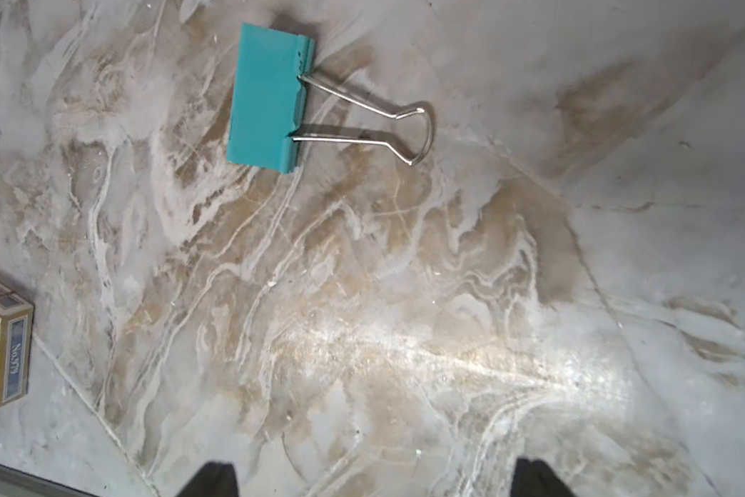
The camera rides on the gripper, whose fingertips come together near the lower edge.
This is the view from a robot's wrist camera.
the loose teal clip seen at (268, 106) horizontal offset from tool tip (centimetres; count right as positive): -4
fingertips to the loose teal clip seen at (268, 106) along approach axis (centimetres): 12
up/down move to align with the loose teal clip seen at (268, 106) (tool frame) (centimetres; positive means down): -4
